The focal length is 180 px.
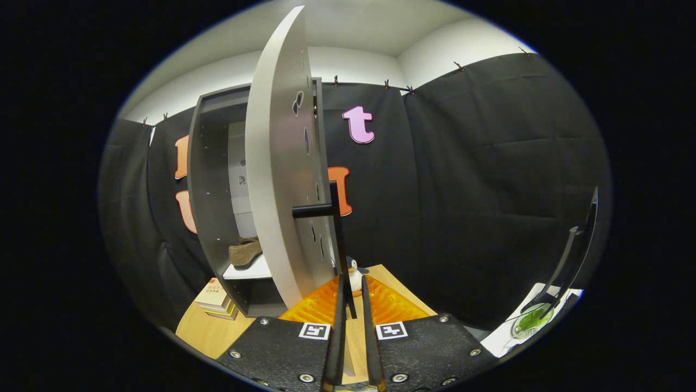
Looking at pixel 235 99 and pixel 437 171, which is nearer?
pixel 235 99

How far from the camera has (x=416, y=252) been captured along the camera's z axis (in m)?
1.15

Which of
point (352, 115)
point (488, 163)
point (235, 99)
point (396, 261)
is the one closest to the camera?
point (235, 99)

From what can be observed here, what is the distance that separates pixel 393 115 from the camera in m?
1.02

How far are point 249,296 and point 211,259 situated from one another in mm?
285

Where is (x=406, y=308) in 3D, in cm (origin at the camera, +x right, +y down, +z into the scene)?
(3.2, 7.2, 8.4)

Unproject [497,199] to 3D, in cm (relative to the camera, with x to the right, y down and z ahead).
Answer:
(71.4, -2.1, 66.9)

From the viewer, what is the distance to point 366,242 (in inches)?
41.39

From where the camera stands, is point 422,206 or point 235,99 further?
point 422,206

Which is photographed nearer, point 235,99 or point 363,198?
point 235,99

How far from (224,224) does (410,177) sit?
103.7 centimetres

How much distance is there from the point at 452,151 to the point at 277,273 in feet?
3.48

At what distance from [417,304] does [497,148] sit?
34.90 inches

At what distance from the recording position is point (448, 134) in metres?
0.86

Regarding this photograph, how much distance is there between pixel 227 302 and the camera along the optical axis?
0.49 metres

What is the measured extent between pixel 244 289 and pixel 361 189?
825 mm

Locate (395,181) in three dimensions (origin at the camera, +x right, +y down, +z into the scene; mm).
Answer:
(257, -151, 1058)

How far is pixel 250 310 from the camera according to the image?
43.5 centimetres

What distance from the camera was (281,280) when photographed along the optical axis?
109 millimetres

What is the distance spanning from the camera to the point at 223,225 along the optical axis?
1.666 feet

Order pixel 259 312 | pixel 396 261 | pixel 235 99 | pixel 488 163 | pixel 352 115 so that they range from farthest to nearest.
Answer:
pixel 396 261 → pixel 352 115 → pixel 488 163 → pixel 259 312 → pixel 235 99

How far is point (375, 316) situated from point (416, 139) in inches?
47.52

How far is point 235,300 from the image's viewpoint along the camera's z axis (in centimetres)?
39.7
